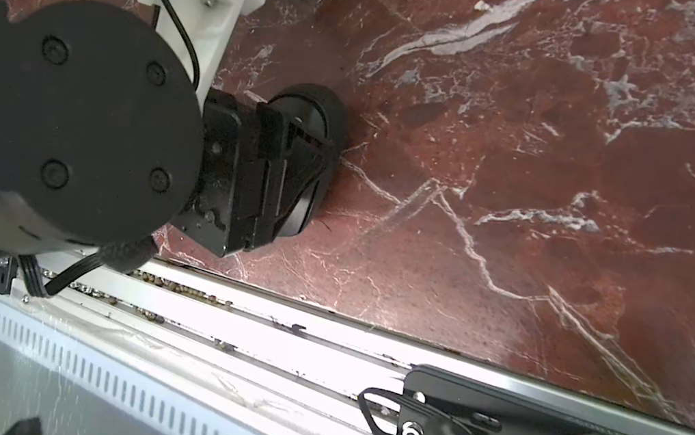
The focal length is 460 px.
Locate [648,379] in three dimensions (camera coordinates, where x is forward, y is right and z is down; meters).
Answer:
(0.286, 0.143, 0.074)

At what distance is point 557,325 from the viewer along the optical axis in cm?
29.7

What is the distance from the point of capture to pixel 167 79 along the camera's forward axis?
115 millimetres

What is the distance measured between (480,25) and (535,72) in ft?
0.14

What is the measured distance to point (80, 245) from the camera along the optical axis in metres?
0.10

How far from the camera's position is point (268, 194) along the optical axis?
0.726 feet

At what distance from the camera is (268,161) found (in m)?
0.21

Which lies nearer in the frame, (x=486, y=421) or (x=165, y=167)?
(x=165, y=167)

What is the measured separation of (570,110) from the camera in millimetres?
295

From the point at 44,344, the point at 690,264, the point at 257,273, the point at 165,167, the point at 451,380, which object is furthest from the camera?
the point at 44,344

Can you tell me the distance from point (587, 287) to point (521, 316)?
35 millimetres

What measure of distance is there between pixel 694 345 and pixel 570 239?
0.07 m

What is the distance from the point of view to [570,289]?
0.29m

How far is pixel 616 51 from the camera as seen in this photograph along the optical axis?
0.29 meters

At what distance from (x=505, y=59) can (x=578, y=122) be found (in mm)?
51

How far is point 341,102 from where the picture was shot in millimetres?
314

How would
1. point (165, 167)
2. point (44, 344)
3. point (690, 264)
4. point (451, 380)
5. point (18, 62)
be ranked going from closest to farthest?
point (18, 62) < point (165, 167) < point (690, 264) < point (451, 380) < point (44, 344)

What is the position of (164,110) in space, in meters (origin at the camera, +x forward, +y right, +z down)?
(0.114, -0.049, -0.027)

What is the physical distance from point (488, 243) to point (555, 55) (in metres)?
0.11

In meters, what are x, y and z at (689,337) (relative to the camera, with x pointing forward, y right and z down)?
(0.282, 0.159, 0.052)

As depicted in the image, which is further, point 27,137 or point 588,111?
point 588,111

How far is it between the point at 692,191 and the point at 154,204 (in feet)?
0.89

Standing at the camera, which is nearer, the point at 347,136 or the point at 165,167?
the point at 165,167
